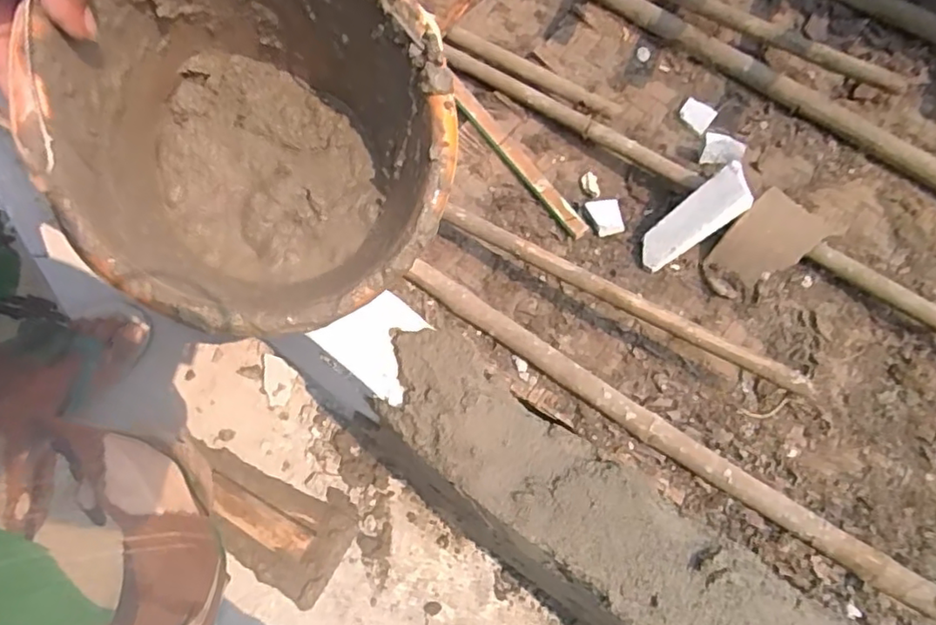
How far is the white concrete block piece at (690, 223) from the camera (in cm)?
128.6
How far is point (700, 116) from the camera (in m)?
1.445
